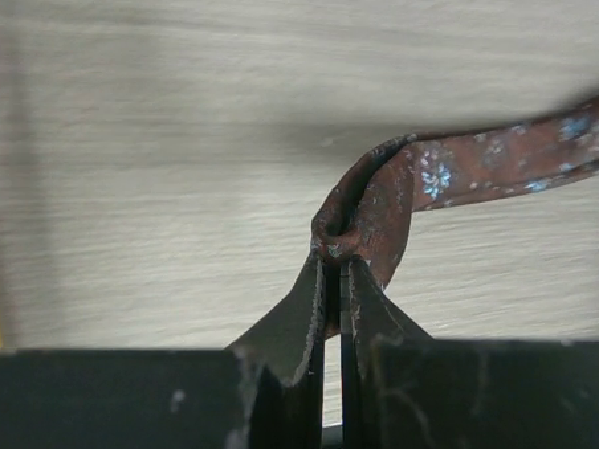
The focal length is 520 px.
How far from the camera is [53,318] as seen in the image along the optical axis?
25.9cm

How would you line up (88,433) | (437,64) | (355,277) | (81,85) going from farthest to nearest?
(437,64), (81,85), (355,277), (88,433)

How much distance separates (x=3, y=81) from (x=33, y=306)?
0.102 m

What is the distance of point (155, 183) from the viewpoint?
256 millimetres

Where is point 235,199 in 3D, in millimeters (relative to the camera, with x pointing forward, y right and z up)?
(269, -32, 13)

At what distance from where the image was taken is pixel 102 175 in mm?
248

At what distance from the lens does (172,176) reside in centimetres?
25.7

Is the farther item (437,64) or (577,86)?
(577,86)

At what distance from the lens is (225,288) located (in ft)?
0.918

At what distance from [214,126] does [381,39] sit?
0.322 ft

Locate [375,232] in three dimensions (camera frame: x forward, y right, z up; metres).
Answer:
(0.157, 0.023, -0.002)

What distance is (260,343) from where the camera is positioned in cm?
8.5

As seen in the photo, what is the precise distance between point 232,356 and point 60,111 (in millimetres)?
232

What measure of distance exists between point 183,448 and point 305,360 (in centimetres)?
4.4

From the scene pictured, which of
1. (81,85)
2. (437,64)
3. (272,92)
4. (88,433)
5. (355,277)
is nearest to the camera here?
(88,433)

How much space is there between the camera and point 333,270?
14.0 cm

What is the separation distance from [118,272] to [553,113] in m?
0.267

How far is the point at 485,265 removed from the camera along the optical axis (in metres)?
0.325

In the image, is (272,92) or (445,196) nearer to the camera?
(272,92)

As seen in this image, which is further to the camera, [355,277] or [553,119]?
[553,119]

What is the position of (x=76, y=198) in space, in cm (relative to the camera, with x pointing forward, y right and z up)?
(24.8, -10.2, 1.2)

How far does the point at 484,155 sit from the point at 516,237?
0.068m

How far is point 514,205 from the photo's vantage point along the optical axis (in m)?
0.319
